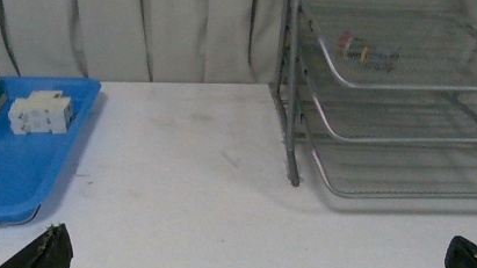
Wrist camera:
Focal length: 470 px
Can I get the width of the white block?

8.2 centimeters.

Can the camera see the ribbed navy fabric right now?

Nope.

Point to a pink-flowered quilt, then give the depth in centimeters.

No pink-flowered quilt in view.

